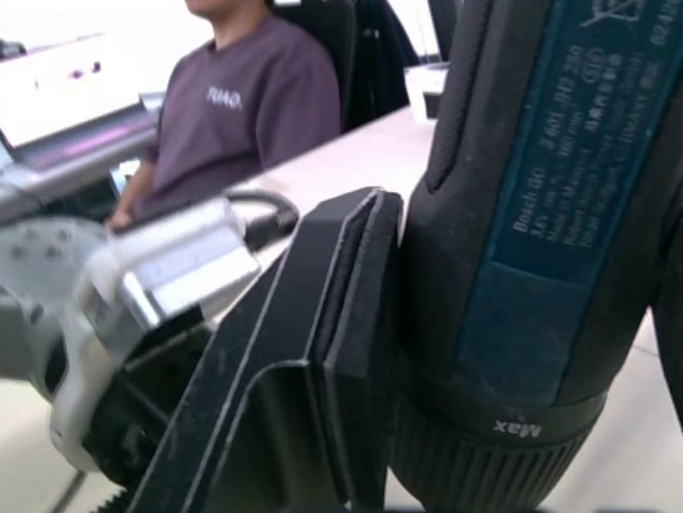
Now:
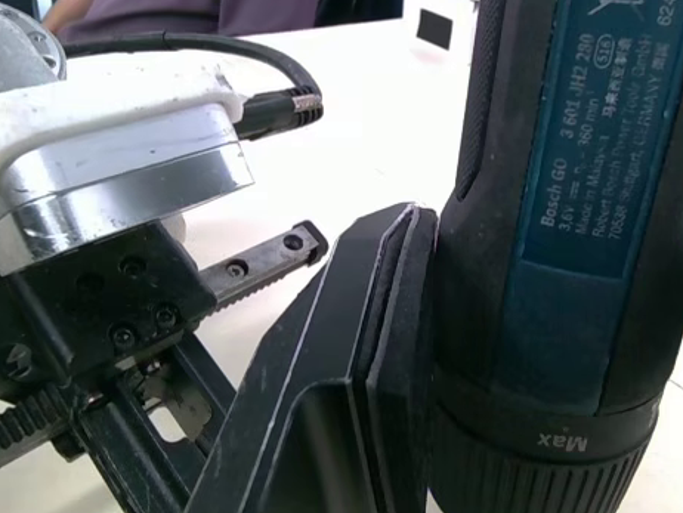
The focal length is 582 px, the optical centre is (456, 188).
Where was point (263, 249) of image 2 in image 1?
hidden
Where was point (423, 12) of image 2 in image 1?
[426, 95]
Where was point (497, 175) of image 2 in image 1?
moved
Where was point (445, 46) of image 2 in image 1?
hidden
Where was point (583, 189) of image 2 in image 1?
moved
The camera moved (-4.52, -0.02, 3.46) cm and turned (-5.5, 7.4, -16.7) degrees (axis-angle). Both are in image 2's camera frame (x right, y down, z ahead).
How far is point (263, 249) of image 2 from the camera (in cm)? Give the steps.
Same point in image 1: hidden, so can't triangulate
Estimated depth: about 16.8 cm
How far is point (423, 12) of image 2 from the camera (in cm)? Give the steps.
Same point in image 1: (426, 95)
Lens distortion: small
Without the rotation = (426, 95) rotated by (5.5, -7.4, 16.7) degrees = (387, 20)
Shift in x = 387 - 423 = -36 px
Pixels from centre = 387 - 456 = -69 px
Depth = (focal length * move right - pixels from centre * move ahead) / shift = (582 * (-4.52) - (-69) * 3.46) / (-36) = (-2630.64 - (-238.74)) / (-36) = -2391.9 / (-36) = 66.4 cm
